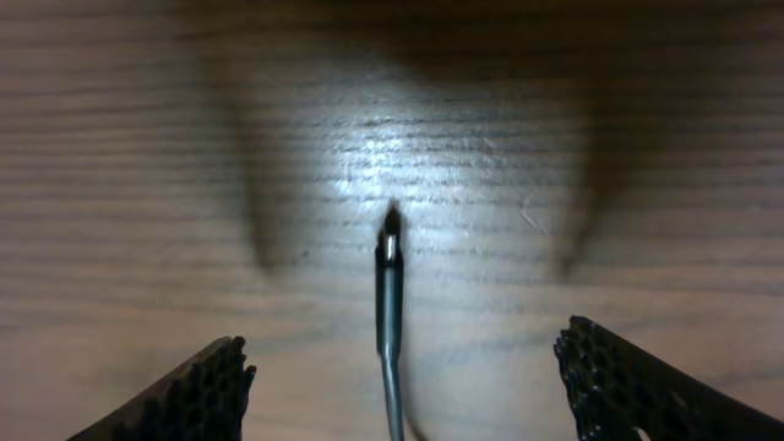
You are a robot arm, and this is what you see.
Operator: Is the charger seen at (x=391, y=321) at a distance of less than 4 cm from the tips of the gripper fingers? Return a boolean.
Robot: True
